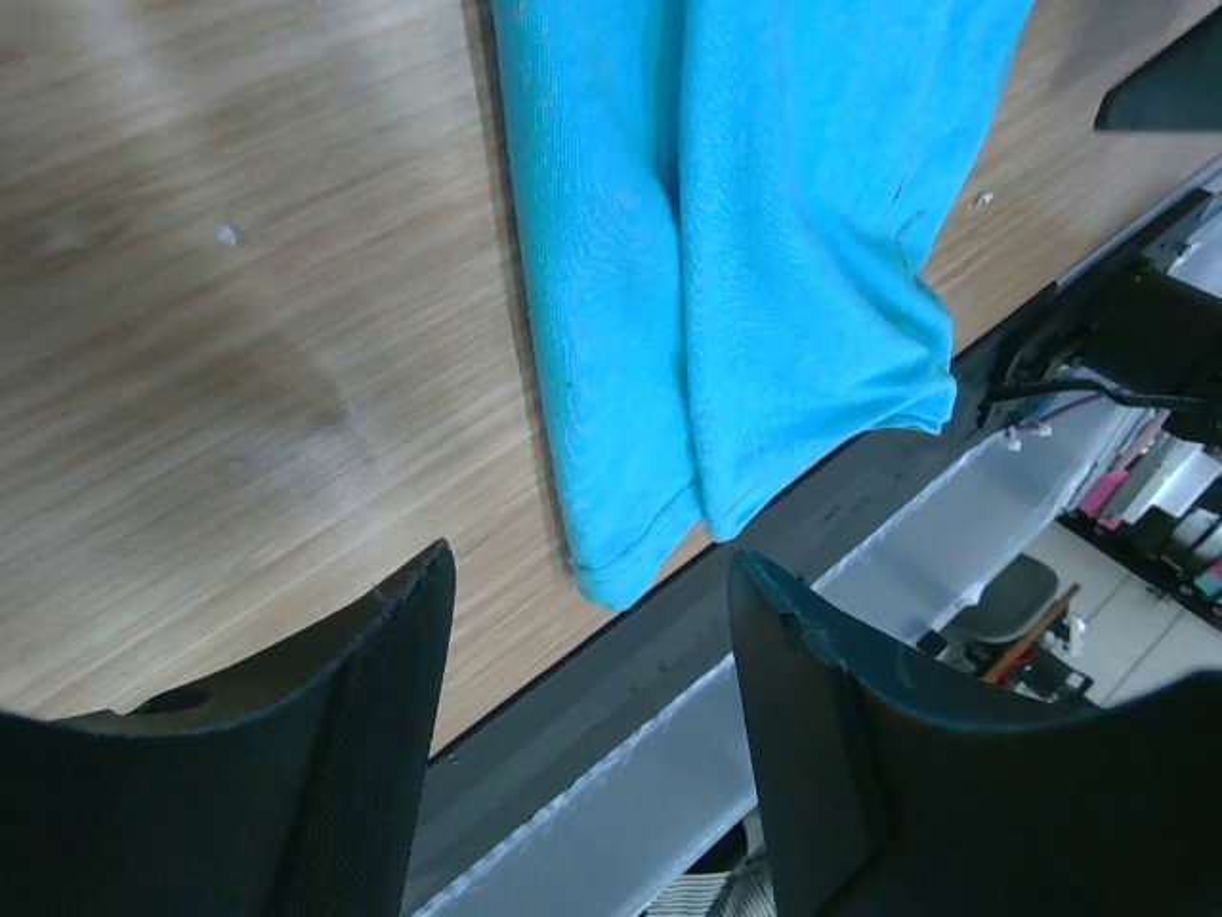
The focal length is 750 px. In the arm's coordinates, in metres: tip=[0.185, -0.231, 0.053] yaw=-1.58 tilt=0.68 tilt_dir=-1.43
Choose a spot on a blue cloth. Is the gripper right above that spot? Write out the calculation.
Blue cloth: pixel (739, 170)
Going straight down, the gripper lands at: (476, 436)
Gap right in the image ≈ 0.059 m
Gap up in the image ≈ 0.053 m
Image right, in the arm's axes = (cos(yaw), sin(yaw)) = (cos(-1.58), sin(-1.58)) = (-0.009, -1.000)
Image up, in the arm's axes = (-sin(yaw), cos(yaw)) = (1.000, -0.009)
Move = gap right × image right + gap up × image up = 0.059 × (-0.009, -1.000) + 0.053 × (1.000, -0.009) = (0.052, -0.059) m
Target = tip + move = (0.185, -0.231) + (0.052, -0.059) = (0.237, -0.290) m
Distance to move = √(0.052² + (-0.059)²) = 0.079 m
Lined up (within 0.02 m)? 0.079 ≥ 0.02, so no
